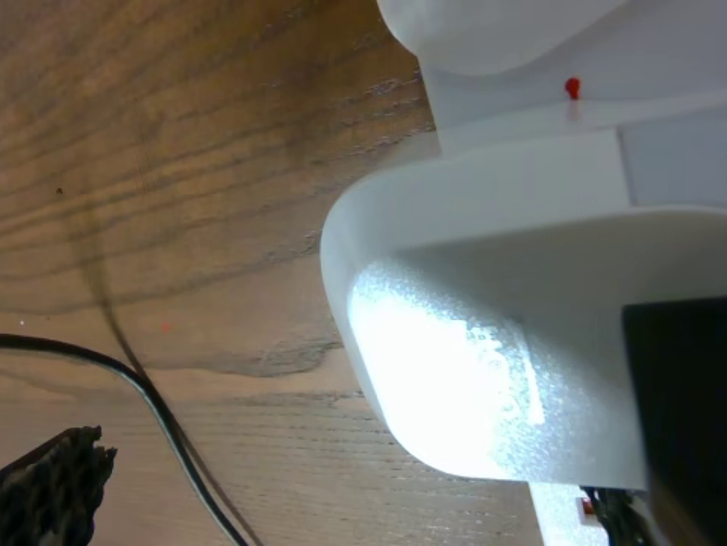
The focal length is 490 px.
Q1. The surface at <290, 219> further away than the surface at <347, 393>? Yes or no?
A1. No

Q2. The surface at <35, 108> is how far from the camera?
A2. 14.0 cm

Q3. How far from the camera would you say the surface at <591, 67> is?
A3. 7.1 cm

